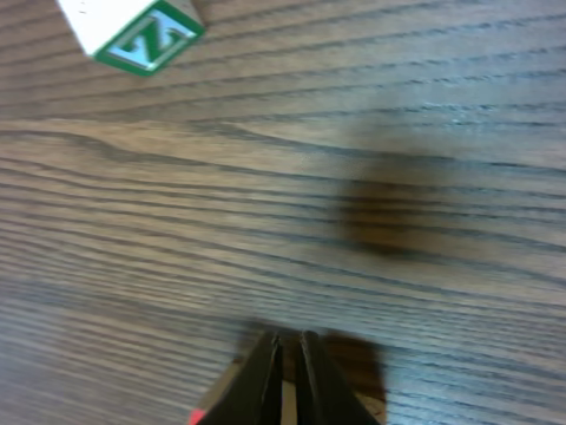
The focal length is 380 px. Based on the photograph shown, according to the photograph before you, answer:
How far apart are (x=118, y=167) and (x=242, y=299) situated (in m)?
0.073

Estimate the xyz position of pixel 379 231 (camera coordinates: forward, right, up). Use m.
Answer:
(0.127, 0.032, -0.006)

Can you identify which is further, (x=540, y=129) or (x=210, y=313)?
(x=210, y=313)

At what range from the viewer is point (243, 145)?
13.8 centimetres

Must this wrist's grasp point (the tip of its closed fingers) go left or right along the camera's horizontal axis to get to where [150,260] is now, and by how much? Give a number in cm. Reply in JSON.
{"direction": "left", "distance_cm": 5.4}

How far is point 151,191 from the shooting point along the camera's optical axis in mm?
151

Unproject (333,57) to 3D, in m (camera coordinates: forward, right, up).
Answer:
(0.126, 0.017, 0.051)

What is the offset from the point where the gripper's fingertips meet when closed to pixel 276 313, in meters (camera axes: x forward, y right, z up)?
(0.046, -0.003, -0.003)

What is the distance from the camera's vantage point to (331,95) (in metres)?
0.127

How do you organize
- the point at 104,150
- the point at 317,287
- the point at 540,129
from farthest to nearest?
the point at 104,150 > the point at 317,287 > the point at 540,129

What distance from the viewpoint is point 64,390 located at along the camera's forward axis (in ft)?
0.579

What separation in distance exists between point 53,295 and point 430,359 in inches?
6.28

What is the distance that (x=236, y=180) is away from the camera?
0.140 m

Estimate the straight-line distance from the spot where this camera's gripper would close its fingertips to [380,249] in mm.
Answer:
51

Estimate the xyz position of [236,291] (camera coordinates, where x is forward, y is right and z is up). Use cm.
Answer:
(14.5, -1.8, -3.0)

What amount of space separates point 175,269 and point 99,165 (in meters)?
0.053

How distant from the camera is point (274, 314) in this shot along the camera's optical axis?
0.465ft

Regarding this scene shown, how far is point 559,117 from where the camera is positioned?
0.109m

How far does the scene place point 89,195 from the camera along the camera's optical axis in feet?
0.526

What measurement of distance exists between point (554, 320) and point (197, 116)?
13.6cm

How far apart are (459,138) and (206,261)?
9.8cm

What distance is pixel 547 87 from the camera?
0.358 feet

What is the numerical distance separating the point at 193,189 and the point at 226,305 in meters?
0.046

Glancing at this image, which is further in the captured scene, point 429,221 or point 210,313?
point 210,313

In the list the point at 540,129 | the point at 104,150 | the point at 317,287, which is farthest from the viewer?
the point at 104,150

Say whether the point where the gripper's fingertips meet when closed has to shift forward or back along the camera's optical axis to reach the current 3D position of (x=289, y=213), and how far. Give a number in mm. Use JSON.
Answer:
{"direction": "forward", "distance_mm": 41}
